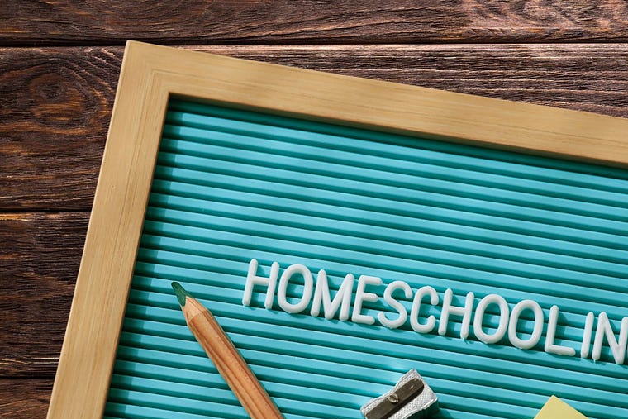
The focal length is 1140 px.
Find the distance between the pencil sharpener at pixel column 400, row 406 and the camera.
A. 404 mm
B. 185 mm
A
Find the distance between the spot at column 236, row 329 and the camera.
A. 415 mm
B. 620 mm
A
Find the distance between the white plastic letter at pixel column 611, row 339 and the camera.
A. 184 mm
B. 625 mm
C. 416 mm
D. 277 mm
C
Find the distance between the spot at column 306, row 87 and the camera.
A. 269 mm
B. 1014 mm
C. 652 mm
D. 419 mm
D
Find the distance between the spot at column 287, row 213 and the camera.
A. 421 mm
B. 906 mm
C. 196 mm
A
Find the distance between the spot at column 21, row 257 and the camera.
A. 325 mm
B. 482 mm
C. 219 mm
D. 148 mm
B
